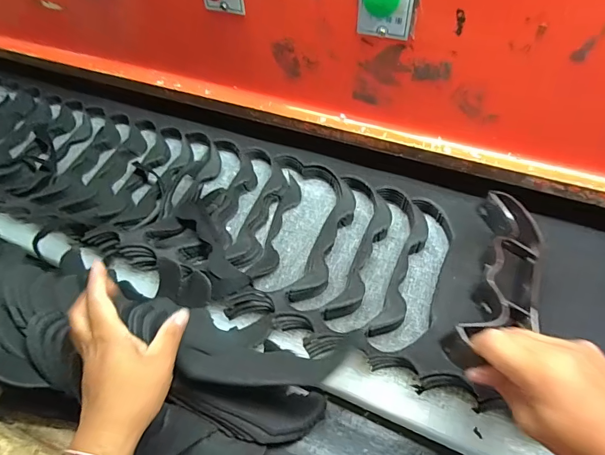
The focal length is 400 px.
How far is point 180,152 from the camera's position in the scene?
2.203 ft

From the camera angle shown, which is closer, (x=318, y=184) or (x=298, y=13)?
(x=298, y=13)

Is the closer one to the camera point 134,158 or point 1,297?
point 1,297

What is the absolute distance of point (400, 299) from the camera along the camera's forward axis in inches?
18.35

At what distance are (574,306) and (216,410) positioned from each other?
474mm

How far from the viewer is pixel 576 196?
481 millimetres

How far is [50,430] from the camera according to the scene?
0.439m

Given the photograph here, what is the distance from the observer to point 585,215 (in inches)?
22.25

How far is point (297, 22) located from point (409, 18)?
0.140 metres

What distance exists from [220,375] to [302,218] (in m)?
0.257

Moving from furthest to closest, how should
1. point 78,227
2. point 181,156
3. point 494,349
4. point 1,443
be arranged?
point 181,156
point 78,227
point 1,443
point 494,349

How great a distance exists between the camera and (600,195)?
0.473 metres

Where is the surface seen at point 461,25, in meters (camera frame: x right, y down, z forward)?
(0.167, -0.211, 0.420)

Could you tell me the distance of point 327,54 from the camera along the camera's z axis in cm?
51.0

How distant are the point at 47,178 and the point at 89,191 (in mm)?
83

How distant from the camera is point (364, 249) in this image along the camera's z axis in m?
0.523

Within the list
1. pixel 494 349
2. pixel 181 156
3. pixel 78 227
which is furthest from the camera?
pixel 181 156

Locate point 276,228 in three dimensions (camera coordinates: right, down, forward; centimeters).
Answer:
(-3.7, 0.1, 57.2)

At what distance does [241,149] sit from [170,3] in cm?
22.0

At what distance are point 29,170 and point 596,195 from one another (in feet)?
2.646

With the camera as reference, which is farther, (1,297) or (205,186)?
(205,186)

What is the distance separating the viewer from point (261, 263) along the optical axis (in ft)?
1.697

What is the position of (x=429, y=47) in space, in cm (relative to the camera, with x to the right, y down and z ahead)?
(14.2, -20.2, 44.9)
